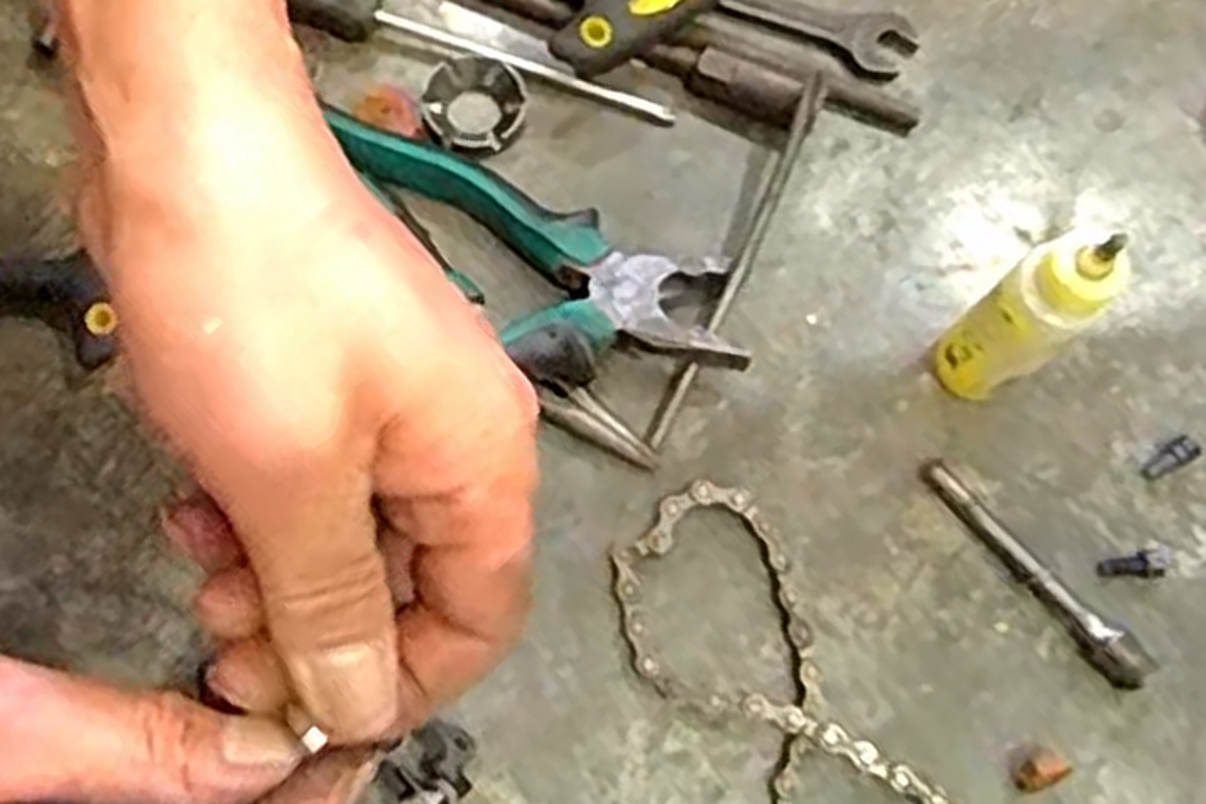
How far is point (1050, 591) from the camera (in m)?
0.45
